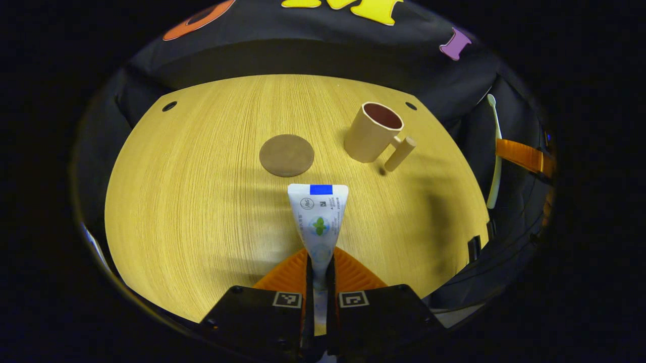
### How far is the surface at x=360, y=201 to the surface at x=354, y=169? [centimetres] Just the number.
6.9

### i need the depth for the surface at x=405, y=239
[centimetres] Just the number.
24.2

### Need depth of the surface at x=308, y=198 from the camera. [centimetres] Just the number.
11.1

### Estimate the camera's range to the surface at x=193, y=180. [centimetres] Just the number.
20.8

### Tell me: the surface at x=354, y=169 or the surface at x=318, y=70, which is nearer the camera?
surface at x=354, y=169

